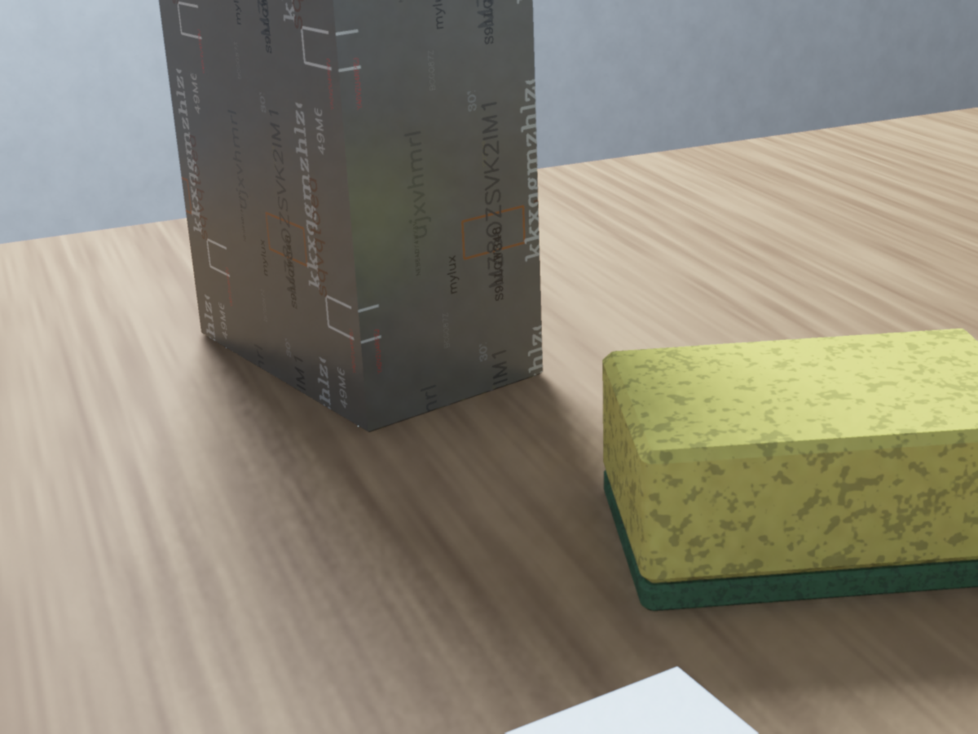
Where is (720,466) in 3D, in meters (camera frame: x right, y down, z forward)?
(0.045, 0.019, 0.266)

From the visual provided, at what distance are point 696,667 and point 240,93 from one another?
0.20m

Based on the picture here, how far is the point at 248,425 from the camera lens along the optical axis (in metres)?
0.37

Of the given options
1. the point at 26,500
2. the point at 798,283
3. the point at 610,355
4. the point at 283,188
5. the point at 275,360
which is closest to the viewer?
the point at 610,355

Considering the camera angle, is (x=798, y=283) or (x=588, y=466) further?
(x=798, y=283)

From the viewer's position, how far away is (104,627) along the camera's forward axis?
0.28 meters

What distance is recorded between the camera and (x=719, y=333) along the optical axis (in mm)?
417

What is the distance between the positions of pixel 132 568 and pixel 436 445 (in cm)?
8.5

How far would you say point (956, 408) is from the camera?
0.28m

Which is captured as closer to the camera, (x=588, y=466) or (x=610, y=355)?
(x=610, y=355)

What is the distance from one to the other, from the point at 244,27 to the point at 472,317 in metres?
0.10

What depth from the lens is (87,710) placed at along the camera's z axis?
25.5 cm

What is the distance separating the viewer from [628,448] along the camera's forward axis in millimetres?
281

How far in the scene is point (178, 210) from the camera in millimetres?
3120

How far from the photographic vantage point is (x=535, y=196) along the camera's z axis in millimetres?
373

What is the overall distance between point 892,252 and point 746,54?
11.781 feet

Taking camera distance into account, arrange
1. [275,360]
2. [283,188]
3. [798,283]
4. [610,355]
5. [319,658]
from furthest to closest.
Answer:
[798,283], [275,360], [283,188], [610,355], [319,658]

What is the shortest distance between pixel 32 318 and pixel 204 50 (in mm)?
126

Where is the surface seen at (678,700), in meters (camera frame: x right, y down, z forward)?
(0.026, 0.046, 0.193)

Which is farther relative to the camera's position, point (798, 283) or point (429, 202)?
point (798, 283)

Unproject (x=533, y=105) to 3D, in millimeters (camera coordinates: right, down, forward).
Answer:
(12, -69, 363)

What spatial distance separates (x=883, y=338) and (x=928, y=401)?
3.5cm

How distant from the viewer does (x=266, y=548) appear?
1.011 ft
